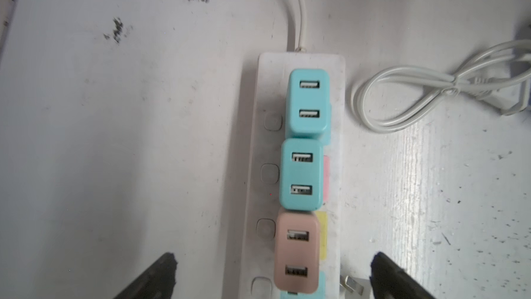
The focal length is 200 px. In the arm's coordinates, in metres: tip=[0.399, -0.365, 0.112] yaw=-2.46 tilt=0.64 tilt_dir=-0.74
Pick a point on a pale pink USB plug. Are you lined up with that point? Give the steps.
Pale pink USB plug: pixel (296, 254)
Where the gripper would land if lowered straight down: (275, 246)
Offset right in the picture ~ 0.012 m
Offset up in the picture ~ -0.004 m
Picture right, in the arm's axes = (cos(yaw), sin(yaw)) = (cos(-2.46), sin(-2.46)) = (-0.777, -0.630)
Picture up, in the arm's axes = (-sin(yaw), cos(yaw)) = (0.630, -0.777)
Move = offset right * picture right + offset up * picture up = 0.012 * (-0.777, -0.630) + (-0.004) * (0.630, -0.777) = (-0.012, -0.004) m
New position = tip + move = (0.399, -0.365) + (-0.012, -0.004) = (0.387, -0.369) m
Distance to move = sqrt((-0.012)**2 + (-0.004)**2) = 0.013 m
Lined up (within 0.02 m)? 0.013 < 0.02, so yes
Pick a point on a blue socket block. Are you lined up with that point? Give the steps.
Blue socket block: pixel (308, 106)
Where the gripper would land if lowered straight down: (275, 246)
Offset right in the picture ~ 0.022 m
Offset up in the picture ~ 0.078 m
Picture right, in the arm's axes = (cos(yaw), sin(yaw)) = (cos(-2.46), sin(-2.46)) = (-0.777, -0.630)
Picture up, in the arm's axes = (-sin(yaw), cos(yaw)) = (0.630, -0.777)
Move = offset right * picture right + offset up * picture up = 0.022 * (-0.777, -0.630) + 0.078 * (0.630, -0.777) = (0.032, -0.074) m
New position = tip + move = (0.399, -0.365) + (0.032, -0.074) = (0.431, -0.439) m
Distance to move = sqrt(0.032**2 + (-0.074)**2) = 0.081 m
Lined up (within 0.02 m)? 0.081 >= 0.02, so no
